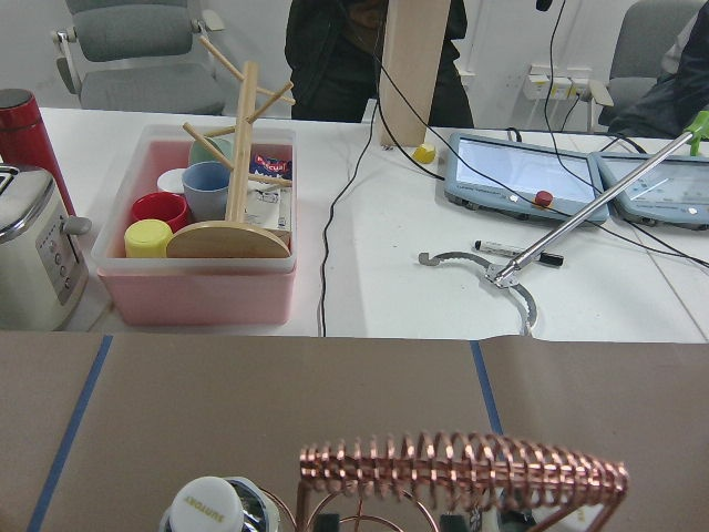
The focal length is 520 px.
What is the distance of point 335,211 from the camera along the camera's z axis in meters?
0.91

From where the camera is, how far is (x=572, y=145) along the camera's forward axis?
113.8 cm

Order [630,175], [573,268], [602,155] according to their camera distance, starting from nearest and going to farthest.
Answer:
[573,268] < [630,175] < [602,155]

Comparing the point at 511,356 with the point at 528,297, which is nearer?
the point at 511,356

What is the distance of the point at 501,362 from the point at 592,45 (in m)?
2.28

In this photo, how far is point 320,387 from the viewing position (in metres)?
0.52

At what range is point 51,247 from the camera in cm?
60.0

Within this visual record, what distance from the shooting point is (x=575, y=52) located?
234.3 centimetres

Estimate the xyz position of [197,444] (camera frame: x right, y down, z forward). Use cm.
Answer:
(-14.3, 16.0, 46.8)

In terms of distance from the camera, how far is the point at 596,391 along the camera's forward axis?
0.55 metres

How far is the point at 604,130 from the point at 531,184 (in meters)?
1.08

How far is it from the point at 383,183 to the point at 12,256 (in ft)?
2.05

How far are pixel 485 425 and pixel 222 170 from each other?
0.49 metres

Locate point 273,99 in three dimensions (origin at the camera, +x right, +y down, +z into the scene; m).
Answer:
(-0.115, -0.238, 0.721)

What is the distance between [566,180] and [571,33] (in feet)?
5.44

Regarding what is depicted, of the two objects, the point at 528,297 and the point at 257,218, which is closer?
the point at 257,218

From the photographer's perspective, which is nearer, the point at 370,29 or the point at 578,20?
the point at 370,29

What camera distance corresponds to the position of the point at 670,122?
146.6cm

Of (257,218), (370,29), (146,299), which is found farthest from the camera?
(370,29)

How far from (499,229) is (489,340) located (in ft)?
1.22

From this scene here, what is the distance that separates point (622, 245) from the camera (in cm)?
90.2

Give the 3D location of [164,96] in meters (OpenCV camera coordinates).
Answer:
(-0.685, -0.618, 1.851)

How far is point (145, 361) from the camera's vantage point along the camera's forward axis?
0.53 metres
